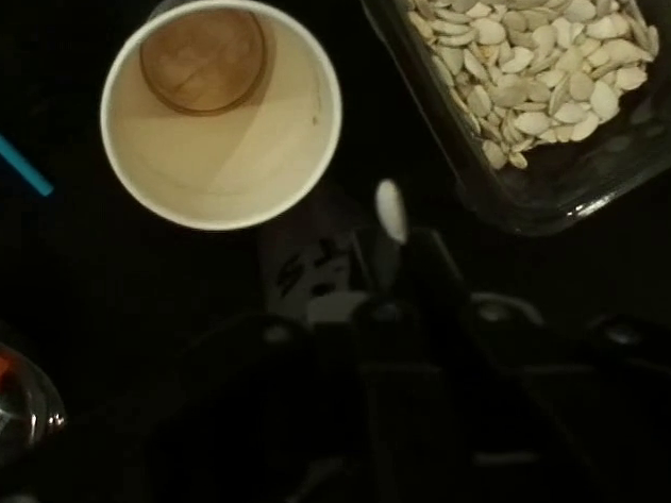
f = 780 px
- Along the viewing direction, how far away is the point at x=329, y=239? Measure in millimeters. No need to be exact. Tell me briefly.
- 349 millimetres.
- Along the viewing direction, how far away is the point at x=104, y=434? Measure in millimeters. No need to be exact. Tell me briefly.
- 97 millimetres.
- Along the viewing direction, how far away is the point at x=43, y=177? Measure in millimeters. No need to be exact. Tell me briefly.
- 385 millimetres.
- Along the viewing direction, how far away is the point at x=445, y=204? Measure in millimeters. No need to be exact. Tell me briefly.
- 449 millimetres.
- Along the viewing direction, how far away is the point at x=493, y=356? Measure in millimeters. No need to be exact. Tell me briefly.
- 120 millimetres.
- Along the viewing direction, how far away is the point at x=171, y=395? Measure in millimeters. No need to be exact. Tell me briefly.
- 106 millimetres.
